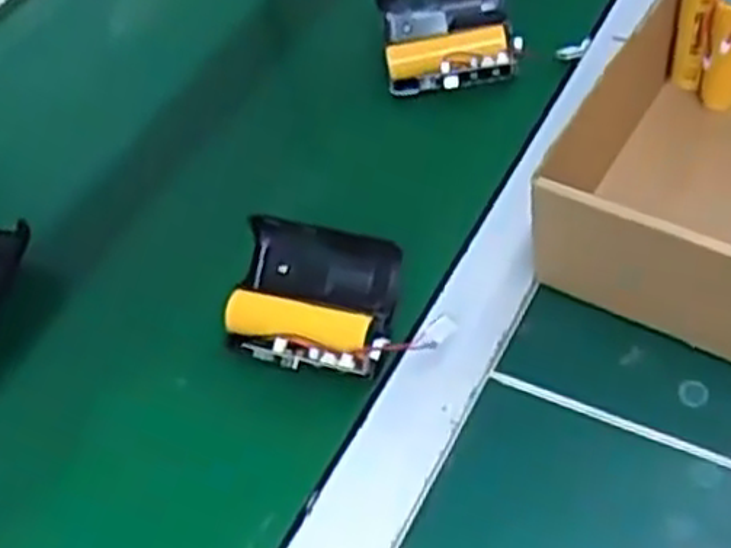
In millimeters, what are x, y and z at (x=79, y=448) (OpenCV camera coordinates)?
(-133, 81, 458)

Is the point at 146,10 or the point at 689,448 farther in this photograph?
the point at 146,10

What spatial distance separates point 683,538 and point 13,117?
2.460ft

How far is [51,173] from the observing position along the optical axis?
0.978 metres

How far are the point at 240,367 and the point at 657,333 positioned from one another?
201mm

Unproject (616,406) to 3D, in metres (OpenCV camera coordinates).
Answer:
(0.114, 0.060, 0.428)

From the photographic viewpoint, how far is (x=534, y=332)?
45.8 centimetres

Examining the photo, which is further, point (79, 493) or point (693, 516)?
point (79, 493)

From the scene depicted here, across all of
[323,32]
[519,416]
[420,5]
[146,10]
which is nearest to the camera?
[519,416]

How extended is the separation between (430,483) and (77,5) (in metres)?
0.615

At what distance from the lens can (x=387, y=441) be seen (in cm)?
43.5

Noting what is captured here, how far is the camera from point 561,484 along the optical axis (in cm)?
41.4

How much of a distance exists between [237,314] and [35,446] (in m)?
0.111

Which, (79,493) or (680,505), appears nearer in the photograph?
(680,505)

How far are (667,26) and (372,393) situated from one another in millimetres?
245

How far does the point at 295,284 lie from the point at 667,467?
197 millimetres

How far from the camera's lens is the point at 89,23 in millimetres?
874

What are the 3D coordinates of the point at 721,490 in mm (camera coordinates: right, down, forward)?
(151, 92, 398)

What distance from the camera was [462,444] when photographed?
425 mm

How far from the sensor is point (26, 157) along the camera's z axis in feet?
3.153

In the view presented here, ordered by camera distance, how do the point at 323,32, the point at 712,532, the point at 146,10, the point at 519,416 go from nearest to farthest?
the point at 712,532, the point at 519,416, the point at 146,10, the point at 323,32

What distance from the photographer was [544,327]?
1.505 feet

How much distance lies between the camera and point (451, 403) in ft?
1.438
